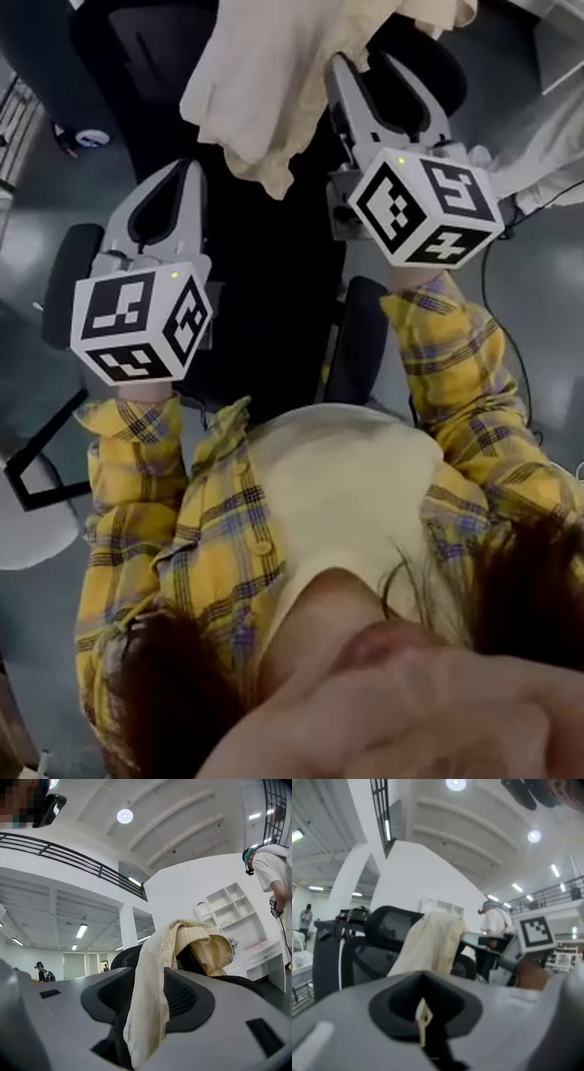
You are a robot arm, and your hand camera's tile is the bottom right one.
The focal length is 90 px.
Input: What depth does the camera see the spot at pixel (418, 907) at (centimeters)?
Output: The spot at pixel (418, 907) sits about 206.6 centimeters away.
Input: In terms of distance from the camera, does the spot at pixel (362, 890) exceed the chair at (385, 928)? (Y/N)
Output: Y.
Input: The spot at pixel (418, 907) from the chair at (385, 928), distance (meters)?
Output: Around 1.841 meters.
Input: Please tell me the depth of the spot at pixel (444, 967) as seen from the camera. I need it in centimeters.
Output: The spot at pixel (444, 967) sits about 26.7 centimeters away.
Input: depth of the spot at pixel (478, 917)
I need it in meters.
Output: 2.679 meters.
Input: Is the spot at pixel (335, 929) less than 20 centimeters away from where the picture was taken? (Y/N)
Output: N.
